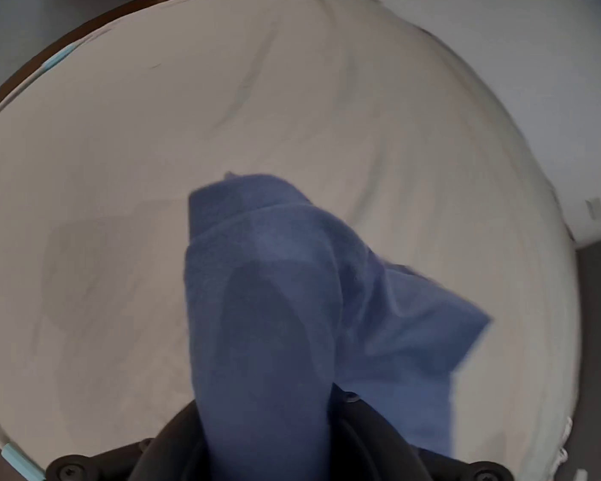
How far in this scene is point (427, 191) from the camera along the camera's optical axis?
25.2cm

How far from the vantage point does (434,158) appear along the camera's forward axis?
0.943 ft

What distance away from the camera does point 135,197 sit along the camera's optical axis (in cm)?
14.1

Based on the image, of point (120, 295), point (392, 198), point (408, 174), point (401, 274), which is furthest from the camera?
point (408, 174)

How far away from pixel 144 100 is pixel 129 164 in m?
0.073

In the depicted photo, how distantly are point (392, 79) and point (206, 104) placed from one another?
1.028 ft

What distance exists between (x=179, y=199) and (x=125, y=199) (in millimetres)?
40

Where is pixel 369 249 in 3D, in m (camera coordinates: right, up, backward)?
(0.055, -0.006, -0.190)

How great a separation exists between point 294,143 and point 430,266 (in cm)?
17.0

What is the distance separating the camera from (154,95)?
171 mm

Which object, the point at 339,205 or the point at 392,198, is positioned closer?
the point at 339,205

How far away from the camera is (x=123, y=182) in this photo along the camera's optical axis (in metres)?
0.141

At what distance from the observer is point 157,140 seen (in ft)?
0.523

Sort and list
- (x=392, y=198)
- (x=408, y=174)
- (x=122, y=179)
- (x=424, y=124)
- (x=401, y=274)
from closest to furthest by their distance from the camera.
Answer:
(x=122, y=179) → (x=401, y=274) → (x=392, y=198) → (x=408, y=174) → (x=424, y=124)

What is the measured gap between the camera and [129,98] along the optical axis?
0.535ft

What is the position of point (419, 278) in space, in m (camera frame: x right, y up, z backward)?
(0.108, -0.031, -0.203)

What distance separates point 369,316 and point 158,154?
196 mm

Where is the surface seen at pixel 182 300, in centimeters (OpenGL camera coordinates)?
(-7.0, -3.4, -13.0)

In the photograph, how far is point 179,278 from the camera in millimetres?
133

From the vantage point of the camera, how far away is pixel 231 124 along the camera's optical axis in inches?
7.25

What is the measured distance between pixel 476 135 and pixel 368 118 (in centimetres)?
34.2

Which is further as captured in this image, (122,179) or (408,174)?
(408,174)

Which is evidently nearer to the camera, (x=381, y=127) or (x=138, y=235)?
(x=138, y=235)
